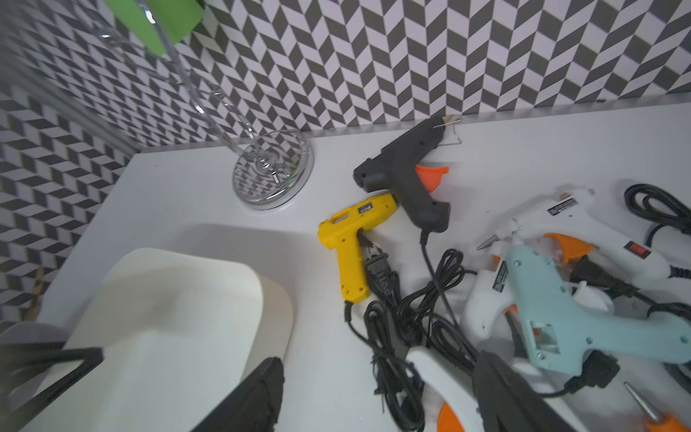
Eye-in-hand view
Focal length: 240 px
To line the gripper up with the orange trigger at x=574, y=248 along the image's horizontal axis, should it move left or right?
right
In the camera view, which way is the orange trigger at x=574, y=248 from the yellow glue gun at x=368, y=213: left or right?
right
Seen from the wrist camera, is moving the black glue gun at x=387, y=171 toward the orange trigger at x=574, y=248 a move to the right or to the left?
right
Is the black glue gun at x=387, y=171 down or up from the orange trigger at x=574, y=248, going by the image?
up
